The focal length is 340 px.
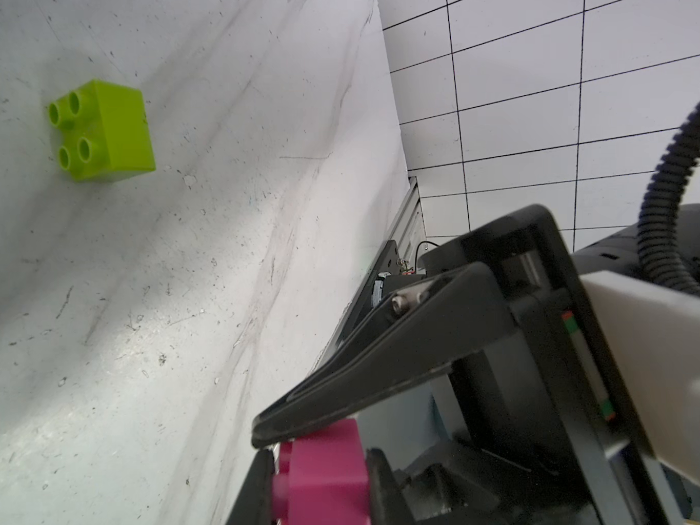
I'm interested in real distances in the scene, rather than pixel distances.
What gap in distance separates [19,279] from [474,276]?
163mm

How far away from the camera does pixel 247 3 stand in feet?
0.83

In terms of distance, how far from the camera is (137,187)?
168 mm

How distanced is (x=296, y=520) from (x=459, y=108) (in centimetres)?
61.7

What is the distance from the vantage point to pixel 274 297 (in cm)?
26.8

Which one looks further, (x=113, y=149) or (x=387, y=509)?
(x=113, y=149)

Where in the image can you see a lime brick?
(103, 131)

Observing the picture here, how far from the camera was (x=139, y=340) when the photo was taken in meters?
0.17

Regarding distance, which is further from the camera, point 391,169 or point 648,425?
point 391,169

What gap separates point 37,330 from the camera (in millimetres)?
126

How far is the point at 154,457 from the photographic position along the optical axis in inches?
6.67

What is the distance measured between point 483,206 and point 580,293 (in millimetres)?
587

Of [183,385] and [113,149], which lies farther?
[183,385]

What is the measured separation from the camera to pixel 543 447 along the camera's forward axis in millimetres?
108

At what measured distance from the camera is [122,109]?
134 mm

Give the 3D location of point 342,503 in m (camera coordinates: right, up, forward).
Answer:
(-0.002, -0.052, 0.078)

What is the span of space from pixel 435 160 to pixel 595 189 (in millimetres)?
253

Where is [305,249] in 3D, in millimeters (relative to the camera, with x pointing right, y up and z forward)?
(-41, 11, 313)

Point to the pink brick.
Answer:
(323, 499)
